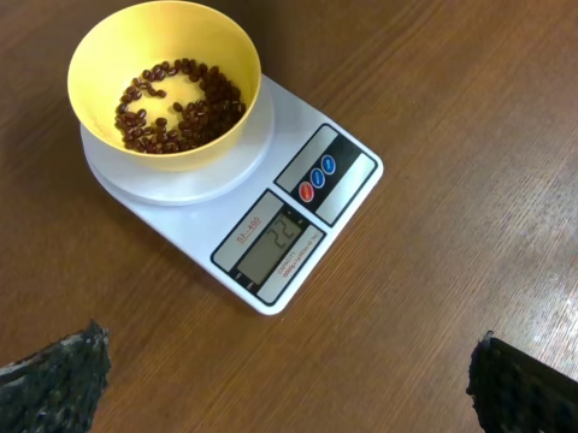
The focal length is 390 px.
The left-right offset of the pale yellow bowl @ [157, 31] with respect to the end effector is 9.9 cm left.
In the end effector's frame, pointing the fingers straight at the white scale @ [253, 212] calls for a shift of 3.0 cm left and 5.0 cm down.
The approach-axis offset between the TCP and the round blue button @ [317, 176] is 21.4 cm.
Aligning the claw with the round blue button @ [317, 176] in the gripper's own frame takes 1.7 cm right and 3.2 cm down.
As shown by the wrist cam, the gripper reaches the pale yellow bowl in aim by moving up.
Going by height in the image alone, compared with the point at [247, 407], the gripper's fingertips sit higher.
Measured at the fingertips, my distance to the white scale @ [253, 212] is 19.7 cm.
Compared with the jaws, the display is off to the left.
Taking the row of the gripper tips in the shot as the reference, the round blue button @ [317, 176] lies above it.
